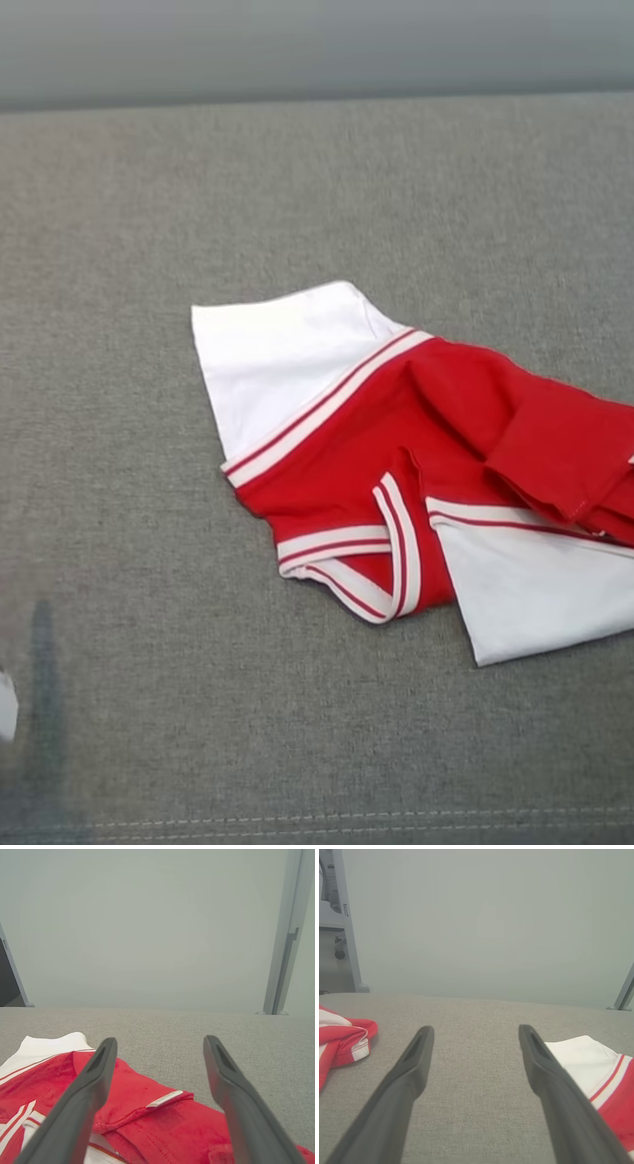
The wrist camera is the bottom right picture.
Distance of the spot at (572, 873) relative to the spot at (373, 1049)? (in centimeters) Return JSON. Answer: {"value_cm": 70}
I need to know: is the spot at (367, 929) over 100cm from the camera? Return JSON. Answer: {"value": false}
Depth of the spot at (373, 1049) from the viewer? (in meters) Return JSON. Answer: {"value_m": 0.30}
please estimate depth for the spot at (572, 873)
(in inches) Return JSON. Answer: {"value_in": 25}
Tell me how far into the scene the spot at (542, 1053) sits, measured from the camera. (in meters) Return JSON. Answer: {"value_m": 0.09}
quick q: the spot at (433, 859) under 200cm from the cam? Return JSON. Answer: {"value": true}
